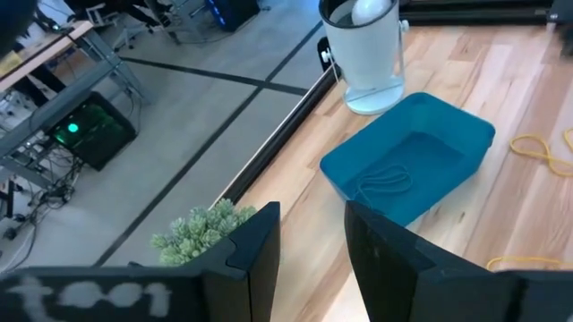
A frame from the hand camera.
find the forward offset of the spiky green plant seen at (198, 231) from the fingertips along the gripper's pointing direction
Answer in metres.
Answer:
0.172 m ahead.
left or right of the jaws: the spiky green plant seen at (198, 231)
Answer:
Left for the spiky green plant seen at (198, 231).
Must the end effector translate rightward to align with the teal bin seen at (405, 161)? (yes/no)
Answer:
Yes
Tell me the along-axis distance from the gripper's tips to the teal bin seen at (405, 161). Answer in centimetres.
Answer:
The teal bin seen at (405, 161) is 30.4 cm ahead.
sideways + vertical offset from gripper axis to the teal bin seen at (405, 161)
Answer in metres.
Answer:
The alignment correction needed for the teal bin seen at (405, 161) in the gripper's own frame is 0.159 m right and 0.085 m down.
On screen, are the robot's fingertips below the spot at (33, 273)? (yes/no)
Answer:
No.
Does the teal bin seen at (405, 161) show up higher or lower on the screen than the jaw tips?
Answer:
In the 2D image, the teal bin seen at (405, 161) appears higher than the jaw tips.
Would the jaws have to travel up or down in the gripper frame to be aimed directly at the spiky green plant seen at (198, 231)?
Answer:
In the tool frame, pointing straight at the spiky green plant seen at (198, 231) requires the gripper to move down.
